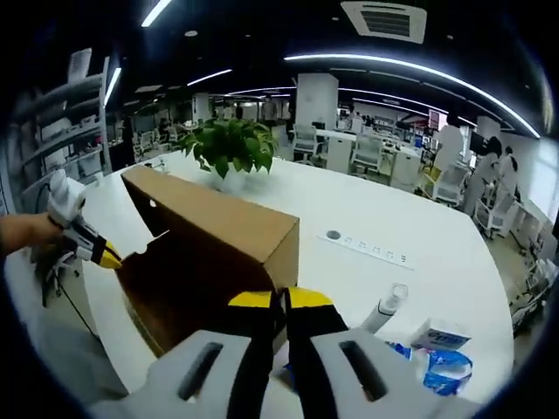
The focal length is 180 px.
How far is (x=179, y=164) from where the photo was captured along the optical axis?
1115 mm

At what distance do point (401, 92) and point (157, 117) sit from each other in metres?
7.960

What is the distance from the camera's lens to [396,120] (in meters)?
4.449

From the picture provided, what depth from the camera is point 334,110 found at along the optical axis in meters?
4.946

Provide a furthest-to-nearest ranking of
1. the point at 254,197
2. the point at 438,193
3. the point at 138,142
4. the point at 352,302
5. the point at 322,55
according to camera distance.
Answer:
the point at 138,142, the point at 322,55, the point at 438,193, the point at 254,197, the point at 352,302

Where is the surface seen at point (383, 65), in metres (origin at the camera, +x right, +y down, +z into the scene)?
(2.476, -3.399, 2.931)

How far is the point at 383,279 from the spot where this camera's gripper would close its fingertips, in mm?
327

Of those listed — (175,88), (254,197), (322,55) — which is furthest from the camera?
(175,88)

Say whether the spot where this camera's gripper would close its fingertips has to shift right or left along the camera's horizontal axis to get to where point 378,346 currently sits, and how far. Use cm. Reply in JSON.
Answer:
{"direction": "right", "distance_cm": 2.4}

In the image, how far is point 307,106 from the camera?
496.4cm

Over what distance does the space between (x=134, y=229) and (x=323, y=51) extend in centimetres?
446.9

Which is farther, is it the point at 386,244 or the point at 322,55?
the point at 322,55

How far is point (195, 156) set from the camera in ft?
1.989

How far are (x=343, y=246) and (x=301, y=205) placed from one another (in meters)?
0.238

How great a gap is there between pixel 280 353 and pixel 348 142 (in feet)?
10.097

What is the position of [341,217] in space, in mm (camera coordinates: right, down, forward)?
(198, 37, 579)

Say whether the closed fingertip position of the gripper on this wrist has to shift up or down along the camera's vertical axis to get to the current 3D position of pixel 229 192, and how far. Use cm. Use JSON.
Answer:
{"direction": "up", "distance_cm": 11.1}

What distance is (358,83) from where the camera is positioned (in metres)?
4.463

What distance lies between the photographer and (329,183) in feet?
2.780

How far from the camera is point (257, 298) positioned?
0.092 metres

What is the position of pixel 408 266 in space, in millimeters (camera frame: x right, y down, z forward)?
(327, 154, 369)

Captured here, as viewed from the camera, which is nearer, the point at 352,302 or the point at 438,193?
the point at 352,302

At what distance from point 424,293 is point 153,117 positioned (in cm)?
719.4

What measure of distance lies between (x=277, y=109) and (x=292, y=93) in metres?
0.750

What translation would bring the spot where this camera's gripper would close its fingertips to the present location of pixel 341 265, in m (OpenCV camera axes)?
(0.128, 0.081, 0.264)

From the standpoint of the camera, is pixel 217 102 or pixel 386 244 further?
pixel 217 102

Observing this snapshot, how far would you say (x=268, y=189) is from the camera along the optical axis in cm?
75.2
